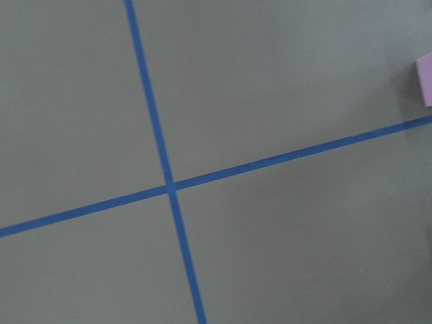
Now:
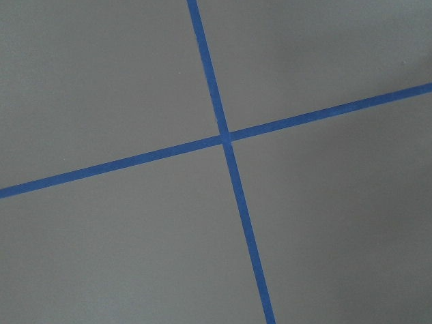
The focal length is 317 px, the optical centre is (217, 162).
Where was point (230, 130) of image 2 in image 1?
[175, 180]
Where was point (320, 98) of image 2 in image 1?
[256, 150]
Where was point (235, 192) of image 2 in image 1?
[181, 238]
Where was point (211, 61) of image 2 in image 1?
[158, 118]
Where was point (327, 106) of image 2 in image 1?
[263, 157]
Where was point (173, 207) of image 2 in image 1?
[121, 254]
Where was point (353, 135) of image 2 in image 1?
[287, 183]
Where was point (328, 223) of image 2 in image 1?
[268, 264]
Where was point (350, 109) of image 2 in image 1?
[283, 160]
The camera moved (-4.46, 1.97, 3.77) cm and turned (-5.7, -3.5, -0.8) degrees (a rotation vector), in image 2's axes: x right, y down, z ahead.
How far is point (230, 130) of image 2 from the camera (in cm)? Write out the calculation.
In image 1: (175, 180)
Lens distortion: small
With the camera's turn undone = (175, 180) rotated by (5.7, 3.5, 0.8) degrees = (195, 148)
Parallax in x = 195 - 230 = -35 px
Pixels from centre = 195 - 217 = -22 px
Depth = (focal length × move right - pixels from centre × move ahead) / parallax = (317 × (-4.46) - (-22) × 3.77) / (-35) = (-1413.82 - (-82.94)) / (-35) = -1330.88 / (-35) = 38.0 cm
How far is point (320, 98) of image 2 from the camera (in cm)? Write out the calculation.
In image 1: (256, 150)
Lens distortion: small
With the camera's turn undone = (256, 150) rotated by (5.7, 3.5, 0.8) degrees = (277, 119)
Parallax in x = 277 - 320 = -43 px
Pixels from centre = 277 - 217 = 60 px
Depth = (focal length × move right - pixels from centre × move ahead) / parallax = (317 × (-4.46) - 60 × 3.77) / (-43) = (-1413.82 - 226.2) / (-43) = -1640.02 / (-43) = 38.1 cm
